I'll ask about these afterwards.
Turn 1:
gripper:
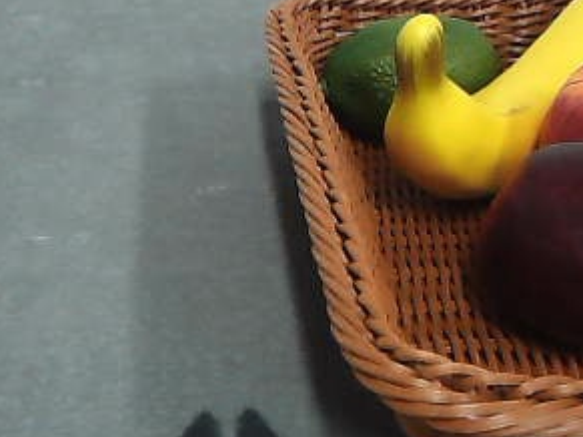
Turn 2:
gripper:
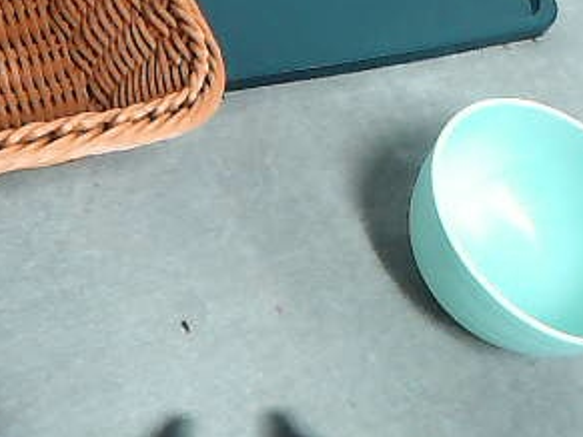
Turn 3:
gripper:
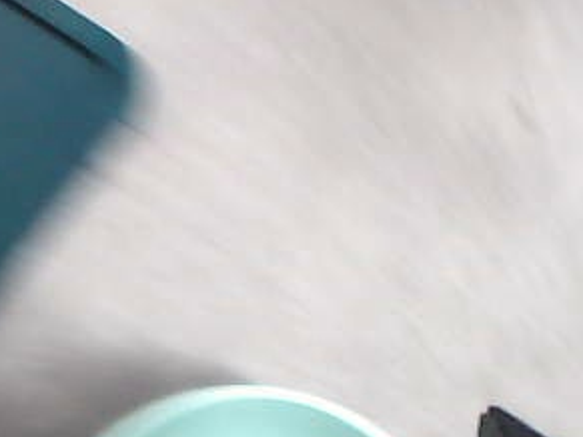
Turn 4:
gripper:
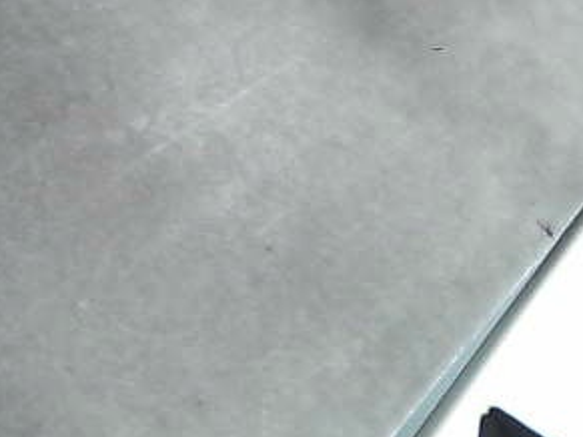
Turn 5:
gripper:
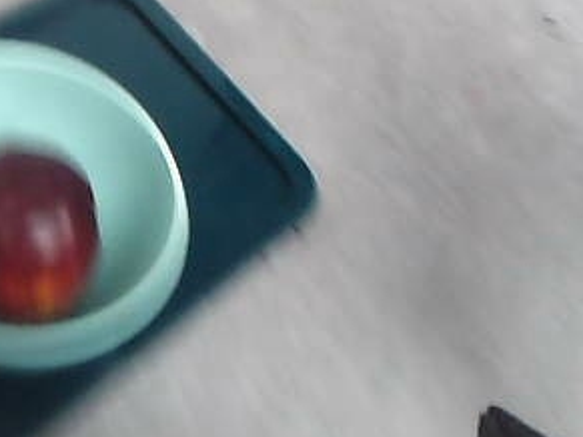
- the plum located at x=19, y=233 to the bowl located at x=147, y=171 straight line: 0.068 meters
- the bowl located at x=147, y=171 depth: 0.364 meters
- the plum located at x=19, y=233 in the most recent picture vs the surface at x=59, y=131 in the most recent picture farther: the surface at x=59, y=131 in the most recent picture
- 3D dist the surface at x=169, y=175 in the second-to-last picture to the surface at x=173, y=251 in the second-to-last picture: 0.034 meters
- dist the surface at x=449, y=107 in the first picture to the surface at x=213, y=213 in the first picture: 0.113 meters
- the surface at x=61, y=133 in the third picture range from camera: 0.338 meters
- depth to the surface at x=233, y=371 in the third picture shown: 0.318 meters
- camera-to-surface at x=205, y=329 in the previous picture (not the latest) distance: 0.336 meters
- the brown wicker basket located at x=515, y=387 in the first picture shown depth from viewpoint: 0.219 meters
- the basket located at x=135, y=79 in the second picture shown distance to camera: 0.369 meters
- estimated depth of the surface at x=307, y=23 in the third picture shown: 0.394 meters
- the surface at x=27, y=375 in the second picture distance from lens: 0.326 meters
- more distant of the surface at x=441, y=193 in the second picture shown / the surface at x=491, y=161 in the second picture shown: the surface at x=491, y=161 in the second picture shown
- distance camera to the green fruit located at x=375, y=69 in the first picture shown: 0.402 meters
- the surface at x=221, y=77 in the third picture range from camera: 0.371 meters
